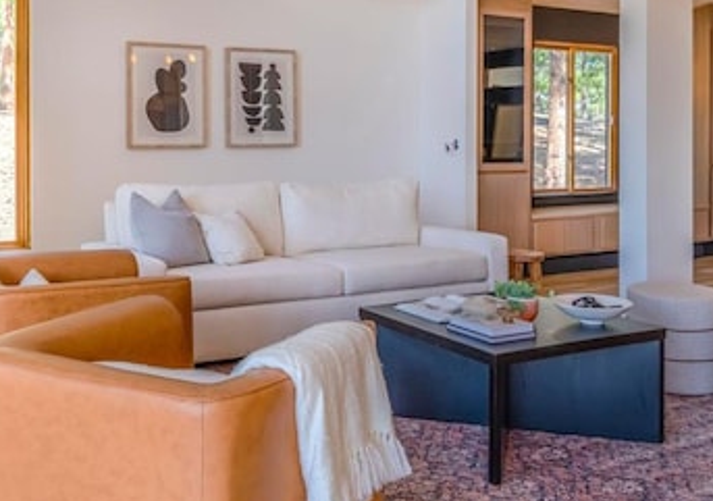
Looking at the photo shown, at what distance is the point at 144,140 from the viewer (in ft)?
16.6

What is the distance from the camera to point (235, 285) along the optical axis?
3.86 m

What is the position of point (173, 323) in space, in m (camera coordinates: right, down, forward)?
(-0.60, 0.23, 2.40)

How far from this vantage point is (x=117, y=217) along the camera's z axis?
4.17 metres

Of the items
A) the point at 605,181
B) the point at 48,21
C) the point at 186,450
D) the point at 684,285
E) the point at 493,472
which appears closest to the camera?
the point at 186,450

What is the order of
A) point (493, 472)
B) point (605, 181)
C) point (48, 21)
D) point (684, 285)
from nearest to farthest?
1. point (493, 472)
2. point (684, 285)
3. point (48, 21)
4. point (605, 181)

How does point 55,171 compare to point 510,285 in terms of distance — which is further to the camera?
point 55,171

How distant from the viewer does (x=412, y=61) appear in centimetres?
620

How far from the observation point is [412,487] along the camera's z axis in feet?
8.65

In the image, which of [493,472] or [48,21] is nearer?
[493,472]

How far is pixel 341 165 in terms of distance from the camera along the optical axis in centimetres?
597

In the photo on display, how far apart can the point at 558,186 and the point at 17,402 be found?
6.12m

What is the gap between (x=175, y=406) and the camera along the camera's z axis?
1.42 meters

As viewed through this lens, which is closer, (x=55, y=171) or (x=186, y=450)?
(x=186, y=450)

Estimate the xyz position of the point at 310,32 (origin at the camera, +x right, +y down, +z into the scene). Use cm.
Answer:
(-36, -171, 567)

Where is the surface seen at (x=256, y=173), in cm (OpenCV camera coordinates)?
(-77, -59, 560)

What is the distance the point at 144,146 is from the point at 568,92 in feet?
13.3

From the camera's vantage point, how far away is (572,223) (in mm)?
6901

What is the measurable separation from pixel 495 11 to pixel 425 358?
12.2 ft

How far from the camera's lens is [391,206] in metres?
4.95

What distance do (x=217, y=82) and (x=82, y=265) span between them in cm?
269

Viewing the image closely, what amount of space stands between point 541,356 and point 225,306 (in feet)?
5.65

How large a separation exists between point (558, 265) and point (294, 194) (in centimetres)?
313
